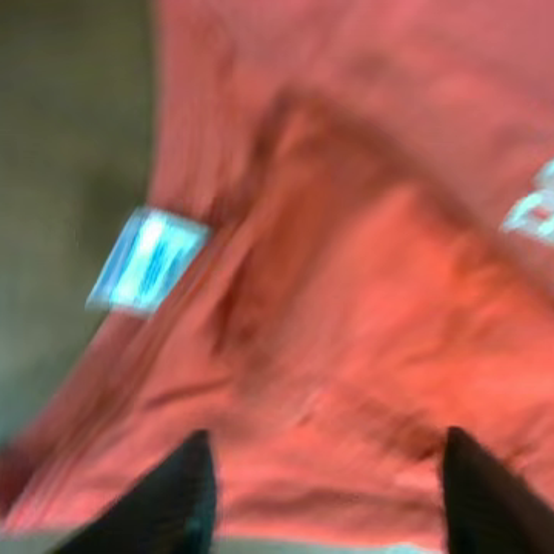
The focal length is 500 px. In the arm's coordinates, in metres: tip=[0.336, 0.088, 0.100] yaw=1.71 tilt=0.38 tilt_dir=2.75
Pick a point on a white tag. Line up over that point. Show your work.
White tag: at (157, 246)
Going straight down, the gripper lands at: (275, 327)
Error right in the picture ≈ -0.044 m
Error up in the picture ≈ 0.032 m
Picture right, in the arm's axes = (cos(yaw), sin(yaw)) = (cos(1.71), sin(1.71)) = (-0.139, 0.990)
Picture up, in the arm's axes = (-sin(yaw), cos(yaw)) = (-0.990, -0.139)
Move = error right · picture right + error up · picture up = -0.044 · (-0.139, 0.990) + 0.032 · (-0.990, -0.139) = (-0.026, -0.048) m
Goal = tip + move = (0.336, 0.088) + (-0.026, -0.048) = (0.310, 0.040) m
Distance to move = √((-0.026)² + (-0.048)²) = 0.055 m
Lined up to begin with (within 0.02 m)? 0.055 ≥ 0.02, so no
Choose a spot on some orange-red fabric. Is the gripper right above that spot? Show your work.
Orange-red fabric: at (363, 325)
Going straight down, the gripper lands at: (275, 327)
Error right in the picture ≈ 0.037 m
Error up in the picture ≈ 0.000 m
Picture right, in the arm's axes = (cos(yaw), sin(yaw)) = (cos(1.71), sin(1.71)) = (-0.139, 0.990)
Picture up, in the arm's axes = (-sin(yaw), cos(yaw)) = (-0.990, -0.139)
Move = error right · picture right + error up · picture up = 0.037 · (-0.139, 0.990) + 0.000 · (-0.990, -0.139) = (-0.005, 0.037) m
Goal = tip + move = (0.336, 0.088) + (-0.005, 0.037) = (0.331, 0.125) m
Distance to move = √((-0.005)² + 0.037²) = 0.037 m
Lined up (within 0.02 m)? 0.037 ≥ 0.02, so no
